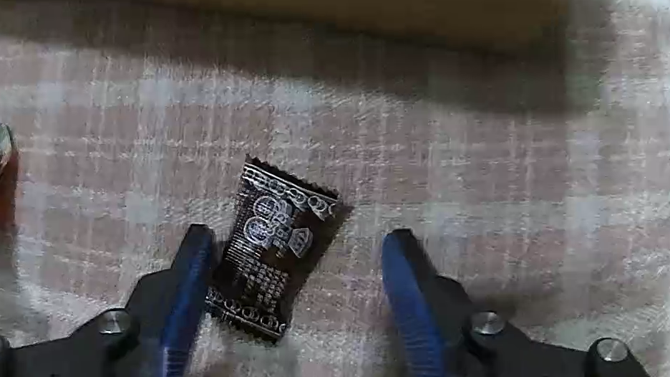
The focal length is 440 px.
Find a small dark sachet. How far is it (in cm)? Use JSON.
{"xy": [273, 247], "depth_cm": 12.5}
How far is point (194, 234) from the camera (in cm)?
11.8
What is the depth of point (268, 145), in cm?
13.5
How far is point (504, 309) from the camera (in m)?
0.113
